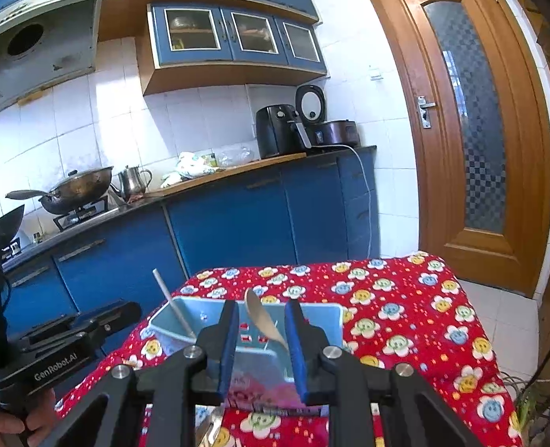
Need the farther of the thin white-handled utensil @ (x=173, y=304) and the light blue utensil holder @ (x=323, y=319) from the camera. -> the thin white-handled utensil
What's the z-distance of the spoon @ (x=263, y=319) from the camera? (in cm) -> 21 cm
I want to know how far the air fryer @ (x=279, y=129) is from the camera. (in cm) -> 116 cm
is the point at (x=296, y=230) further away than 200 cm from cam -> nope
depth of the point at (x=234, y=323)
(in cm) -> 10 cm
Depth of the point at (x=177, y=92) from the viewer? (in cm) -> 110 cm
